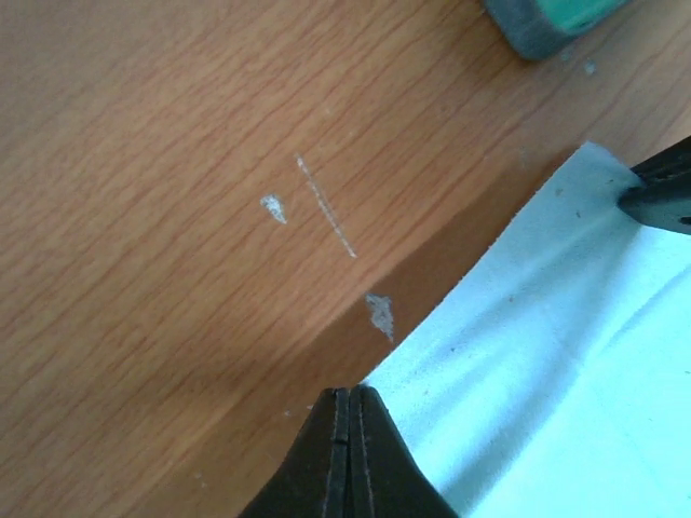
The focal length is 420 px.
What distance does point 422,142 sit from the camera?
115 millimetres

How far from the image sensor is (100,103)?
98 millimetres

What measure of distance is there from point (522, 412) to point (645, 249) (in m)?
0.063

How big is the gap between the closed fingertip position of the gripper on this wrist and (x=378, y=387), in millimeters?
16

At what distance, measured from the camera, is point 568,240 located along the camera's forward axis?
12.2cm

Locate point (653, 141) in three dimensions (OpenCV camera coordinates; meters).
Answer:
(0.100, -0.038, 0.133)

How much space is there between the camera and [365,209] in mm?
111

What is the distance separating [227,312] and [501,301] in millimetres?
73

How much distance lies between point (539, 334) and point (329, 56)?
0.095 metres

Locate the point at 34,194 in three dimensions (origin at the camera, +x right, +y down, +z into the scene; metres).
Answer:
(-0.069, -0.015, 0.094)

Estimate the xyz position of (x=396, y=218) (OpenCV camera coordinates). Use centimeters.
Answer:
(1.5, -1.1, 11.3)

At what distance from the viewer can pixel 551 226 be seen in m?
0.122

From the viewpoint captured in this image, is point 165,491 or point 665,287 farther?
point 665,287

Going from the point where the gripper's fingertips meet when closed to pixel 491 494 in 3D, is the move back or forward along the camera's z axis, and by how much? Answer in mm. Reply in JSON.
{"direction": "forward", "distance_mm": 18}

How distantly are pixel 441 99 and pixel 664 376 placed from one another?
0.108 metres

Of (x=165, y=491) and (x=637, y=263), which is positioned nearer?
(x=165, y=491)

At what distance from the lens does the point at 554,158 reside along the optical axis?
125 millimetres

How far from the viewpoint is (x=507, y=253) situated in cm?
11.9

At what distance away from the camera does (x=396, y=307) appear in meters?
0.111

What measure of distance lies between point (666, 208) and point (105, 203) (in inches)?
5.48

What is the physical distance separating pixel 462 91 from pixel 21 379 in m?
0.131

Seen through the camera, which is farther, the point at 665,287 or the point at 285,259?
the point at 665,287

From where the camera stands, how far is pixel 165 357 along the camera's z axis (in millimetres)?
98

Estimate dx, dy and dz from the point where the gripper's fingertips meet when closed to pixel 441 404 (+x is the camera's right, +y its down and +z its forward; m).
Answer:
(0.025, 0.003, 0.016)

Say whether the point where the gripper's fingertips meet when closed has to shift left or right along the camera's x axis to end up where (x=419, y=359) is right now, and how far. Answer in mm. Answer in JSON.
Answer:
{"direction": "right", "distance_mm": 19}
